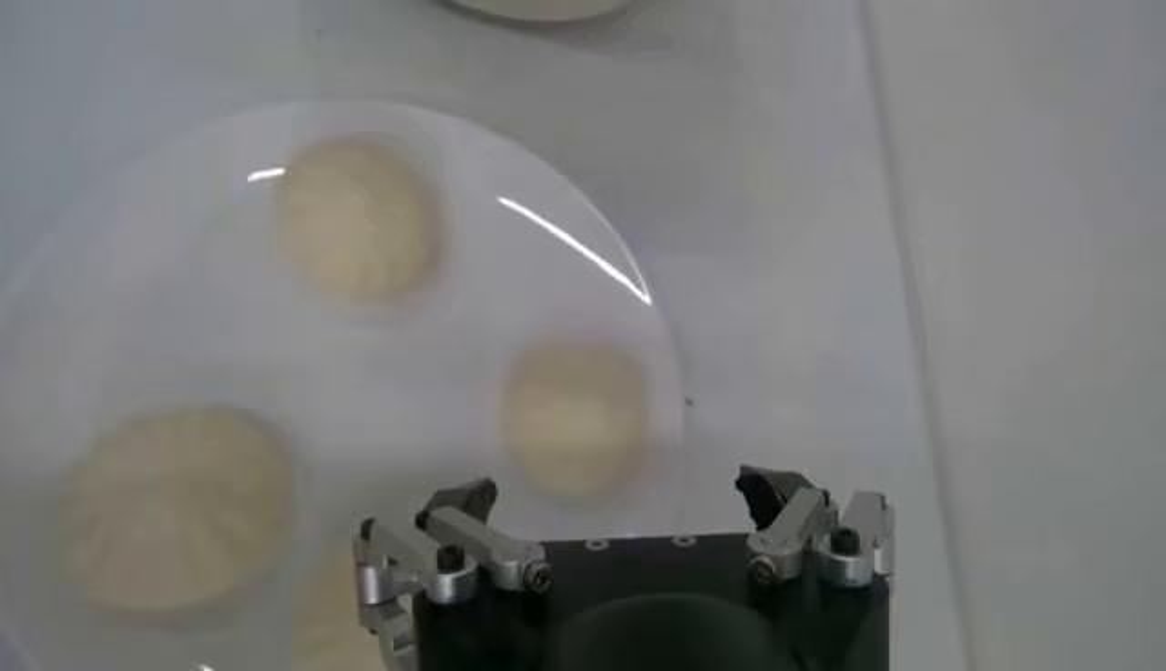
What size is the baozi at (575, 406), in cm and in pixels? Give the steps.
Actual size ≈ 9.0 cm
Edge pixels: (575, 341), (575, 500)
Apparent size = 500 - 341 = 159 px
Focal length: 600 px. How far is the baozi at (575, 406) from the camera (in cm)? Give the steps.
Depth = focal length · actual size / apparent size = 600 · 9.0 / 159 = 34.0 cm
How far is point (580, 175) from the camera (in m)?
0.393
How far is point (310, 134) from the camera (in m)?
0.306
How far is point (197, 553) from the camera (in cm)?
26.1
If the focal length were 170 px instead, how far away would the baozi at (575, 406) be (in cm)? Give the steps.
Depth = focal length · actual size / apparent size = 170 · 9.0 / 159 = 9.6 cm
